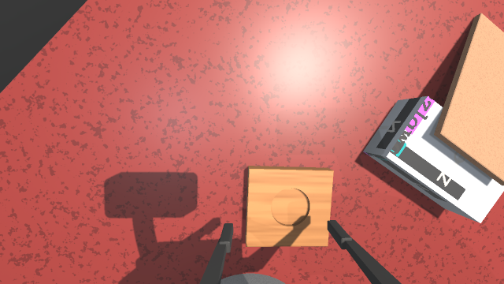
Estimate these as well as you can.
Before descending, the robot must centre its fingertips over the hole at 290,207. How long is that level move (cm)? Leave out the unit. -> 1.5
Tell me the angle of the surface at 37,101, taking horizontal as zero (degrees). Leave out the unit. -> 0
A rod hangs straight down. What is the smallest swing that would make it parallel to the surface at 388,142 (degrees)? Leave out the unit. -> 0
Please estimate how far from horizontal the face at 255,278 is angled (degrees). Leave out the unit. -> 87
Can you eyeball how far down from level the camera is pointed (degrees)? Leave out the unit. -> 83
